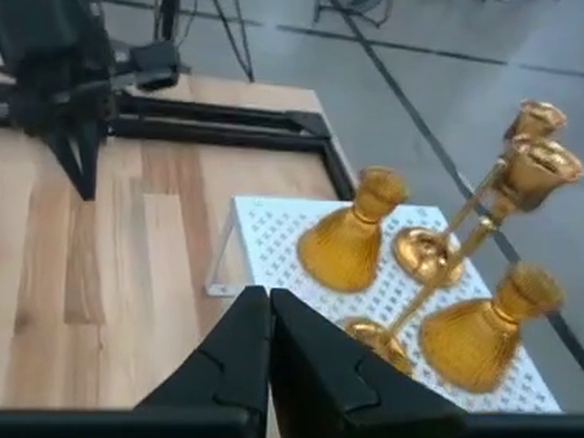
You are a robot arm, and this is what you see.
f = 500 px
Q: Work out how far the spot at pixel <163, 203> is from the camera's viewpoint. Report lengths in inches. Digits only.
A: 23.0
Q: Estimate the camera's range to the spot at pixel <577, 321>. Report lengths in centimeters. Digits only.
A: 196.1
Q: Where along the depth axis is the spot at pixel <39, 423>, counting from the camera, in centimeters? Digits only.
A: 3.4
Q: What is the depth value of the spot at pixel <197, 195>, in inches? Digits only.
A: 24.1
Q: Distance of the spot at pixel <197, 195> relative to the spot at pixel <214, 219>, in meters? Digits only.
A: 0.041
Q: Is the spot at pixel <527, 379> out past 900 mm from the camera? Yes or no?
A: no
